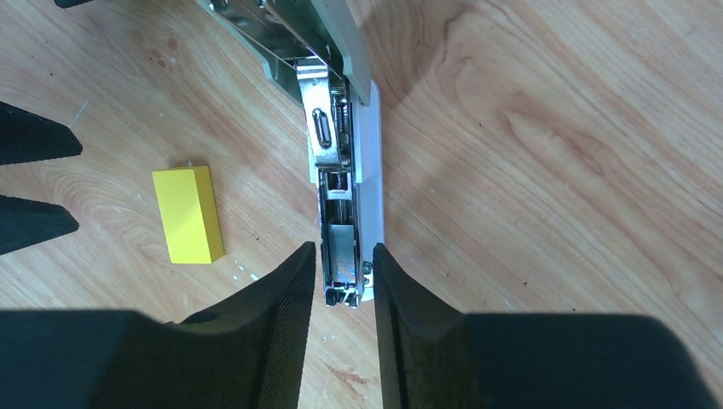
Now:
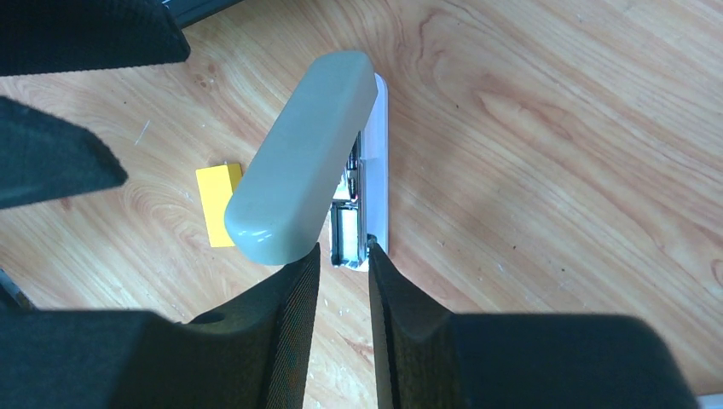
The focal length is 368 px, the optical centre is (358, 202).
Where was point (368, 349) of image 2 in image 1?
[353, 376]
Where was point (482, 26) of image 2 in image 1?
[519, 34]
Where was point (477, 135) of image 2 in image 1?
[499, 160]
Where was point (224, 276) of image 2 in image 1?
[186, 292]
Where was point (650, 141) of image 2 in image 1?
[687, 184]
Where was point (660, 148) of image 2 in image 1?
[695, 193]
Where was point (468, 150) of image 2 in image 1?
[487, 175]
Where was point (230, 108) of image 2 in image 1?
[197, 97]
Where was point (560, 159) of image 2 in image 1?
[587, 195]
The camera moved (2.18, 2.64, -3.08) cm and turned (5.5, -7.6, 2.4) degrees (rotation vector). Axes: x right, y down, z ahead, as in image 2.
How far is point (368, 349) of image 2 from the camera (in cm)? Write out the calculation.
Same point in image 1: (353, 376)
Lens distortion: small
Without the rotation = (353, 376) rotated by (-5.5, 7.6, -2.4) degrees = (412, 422)
Disparity in y = 422 - 349 = 73 px
Pixels from centre = 422 - 202 = 220 px
Depth = (focal length * move down - pixels from centre * move ahead) / disparity = (368 * 2.64 - 220 * (-3.08)) / 73 = (971.52 - (-677.6)) / 73 = 1649.12 / 73 = 22.6 cm
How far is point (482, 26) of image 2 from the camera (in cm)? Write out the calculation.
Same point in image 1: (519, 34)
Lens distortion: small
Without the rotation = (519, 34) rotated by (-5.5, 7.6, -2.4) degrees = (566, 58)
Disparity in x = 566 - 482 = 84 px
Pixels from centre = 566 - 358 = 208 px
Depth = (focal length * move right - pixels from centre * move ahead) / disparity = (368 * 2.18 - 208 * (-3.08)) / 84 = (802.24 - (-640.64)) / 84 = 1442.88 / 84 = 17.2 cm
